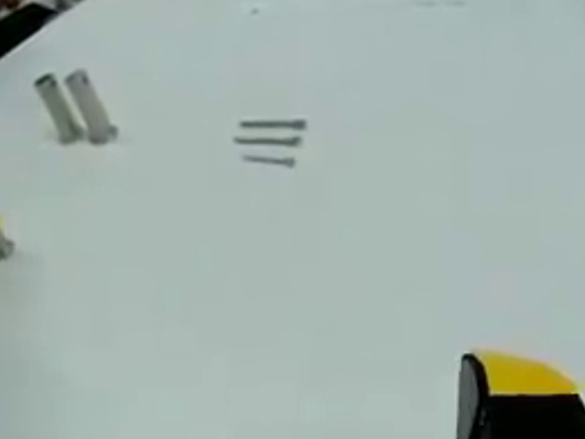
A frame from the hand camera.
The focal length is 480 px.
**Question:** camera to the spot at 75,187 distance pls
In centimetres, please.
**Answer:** Estimated at 34.3 cm.

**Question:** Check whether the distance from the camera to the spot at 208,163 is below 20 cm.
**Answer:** no

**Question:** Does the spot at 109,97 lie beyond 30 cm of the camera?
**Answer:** yes

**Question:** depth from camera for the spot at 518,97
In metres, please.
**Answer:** Approximately 0.317 m.

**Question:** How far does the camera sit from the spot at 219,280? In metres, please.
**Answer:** Maybe 0.252 m.

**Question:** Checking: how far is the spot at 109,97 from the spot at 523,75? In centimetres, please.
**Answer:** I'd say 39.0 cm.

